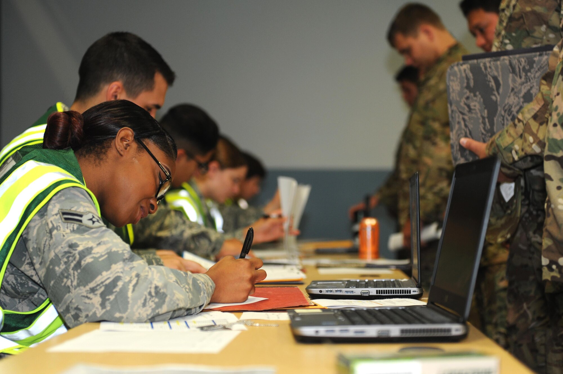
* **which farther the laptop keyboard at (394,315) vs the black eyeglasses at (162,183):** The black eyeglasses.
* **object width the orange soda can:** 0.06 m.
* **the laptop computer at (442,282)–the laptop keyboard at (394,315) distance:** 0.11 m.
